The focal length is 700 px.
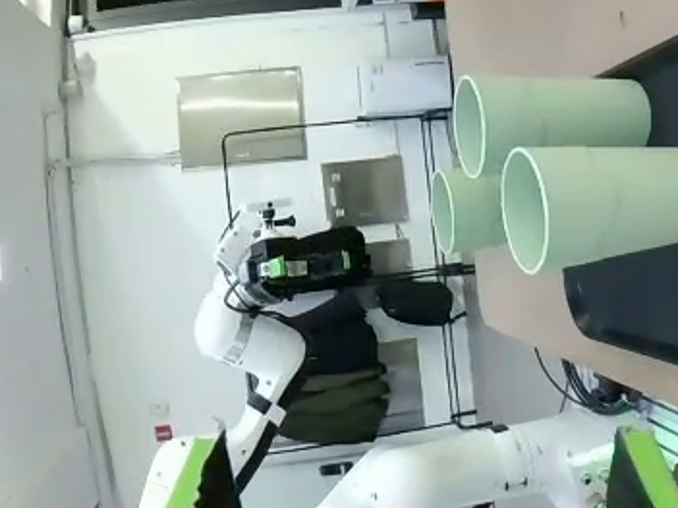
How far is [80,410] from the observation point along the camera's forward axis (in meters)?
3.92

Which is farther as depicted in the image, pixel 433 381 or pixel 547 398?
pixel 433 381

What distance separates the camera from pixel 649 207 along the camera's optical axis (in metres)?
0.43

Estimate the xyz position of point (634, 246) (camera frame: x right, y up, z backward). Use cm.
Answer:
(20.2, 0.6, -45.2)

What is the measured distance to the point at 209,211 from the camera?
166.14 inches

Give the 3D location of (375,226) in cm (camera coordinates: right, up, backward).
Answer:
(22.5, 16.6, -433.5)

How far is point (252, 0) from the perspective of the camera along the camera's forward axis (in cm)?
423.4

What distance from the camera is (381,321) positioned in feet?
14.19

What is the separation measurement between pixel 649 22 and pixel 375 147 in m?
3.82

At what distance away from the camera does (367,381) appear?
13.380 feet

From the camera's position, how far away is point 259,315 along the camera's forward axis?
1064mm

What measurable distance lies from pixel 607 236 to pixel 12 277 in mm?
3230

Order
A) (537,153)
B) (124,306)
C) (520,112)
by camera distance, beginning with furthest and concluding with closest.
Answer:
(124,306) → (520,112) → (537,153)

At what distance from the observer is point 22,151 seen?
3350mm

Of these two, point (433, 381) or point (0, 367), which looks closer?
point (0, 367)

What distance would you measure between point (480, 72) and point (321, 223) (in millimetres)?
3320

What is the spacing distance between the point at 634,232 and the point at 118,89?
13.483 ft

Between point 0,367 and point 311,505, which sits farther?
point 311,505

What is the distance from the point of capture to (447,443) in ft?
3.15

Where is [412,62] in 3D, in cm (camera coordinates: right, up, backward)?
(44.7, 119.8, -427.6)

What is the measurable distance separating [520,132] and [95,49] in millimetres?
4086

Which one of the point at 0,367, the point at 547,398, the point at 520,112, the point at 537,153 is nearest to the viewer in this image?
the point at 537,153

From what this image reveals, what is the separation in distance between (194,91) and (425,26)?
1520mm
